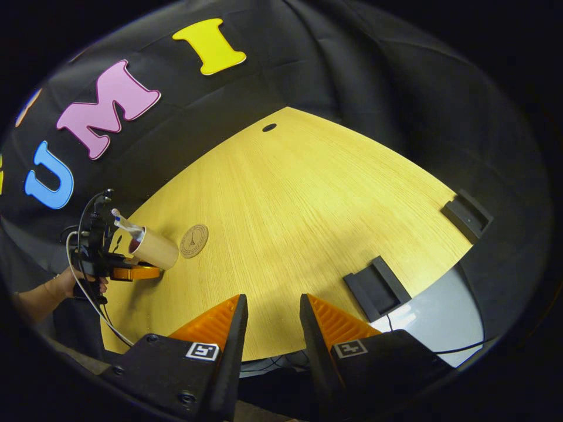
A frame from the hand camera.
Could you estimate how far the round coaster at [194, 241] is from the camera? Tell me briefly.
380mm from the camera.
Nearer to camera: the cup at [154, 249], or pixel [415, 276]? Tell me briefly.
Should be pixel [415, 276].
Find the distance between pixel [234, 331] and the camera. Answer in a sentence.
It's roughly 85mm from the lens.
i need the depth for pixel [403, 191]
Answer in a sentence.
It's about 231mm away.
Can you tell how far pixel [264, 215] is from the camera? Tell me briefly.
Estimated at 340mm.
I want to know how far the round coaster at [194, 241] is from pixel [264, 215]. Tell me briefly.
About 178mm.
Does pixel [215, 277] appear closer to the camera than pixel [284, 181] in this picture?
Yes
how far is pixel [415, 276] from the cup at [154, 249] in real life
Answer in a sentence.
It's about 453mm.
